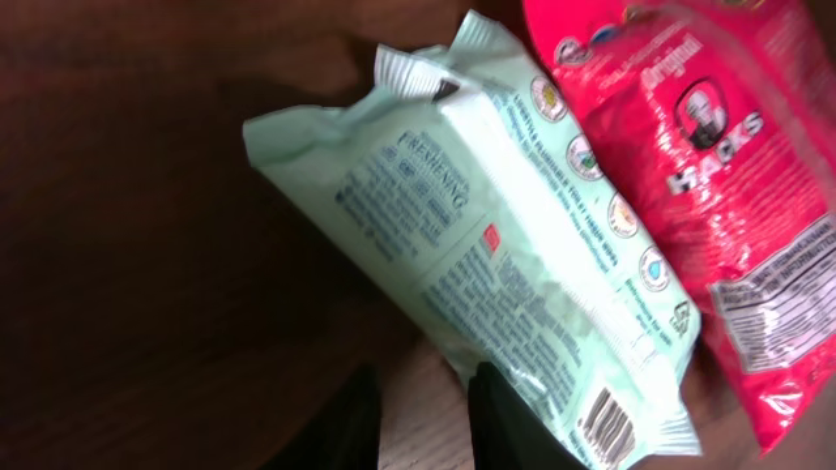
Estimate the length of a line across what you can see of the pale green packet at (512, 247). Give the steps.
Actual size ≈ 6.2 cm
Opposite edges: (427, 332), (596, 166)
Size in pixels = √((596 − 427)² + (332 − 166)²) = 237 px
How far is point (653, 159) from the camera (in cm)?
11.5
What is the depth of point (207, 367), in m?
0.099
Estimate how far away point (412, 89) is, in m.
0.101
